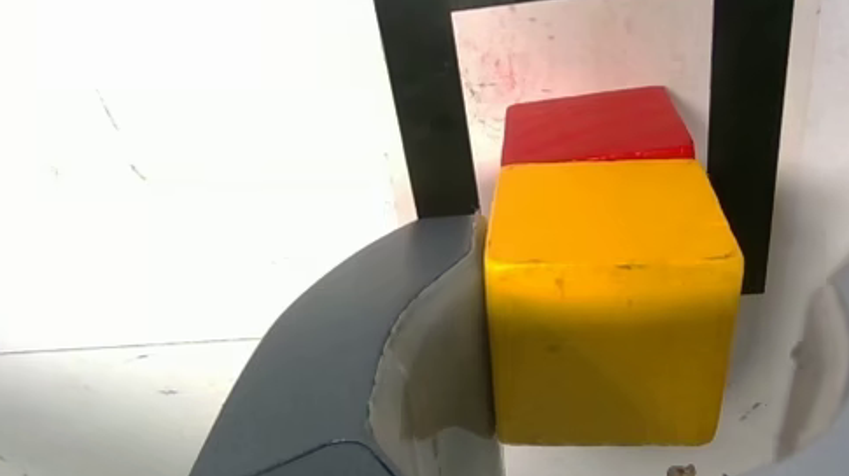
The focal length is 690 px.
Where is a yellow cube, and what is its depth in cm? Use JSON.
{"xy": [611, 258], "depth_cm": 10.6}
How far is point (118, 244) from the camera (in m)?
0.206
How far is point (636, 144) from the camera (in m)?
0.140
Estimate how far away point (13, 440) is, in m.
0.258
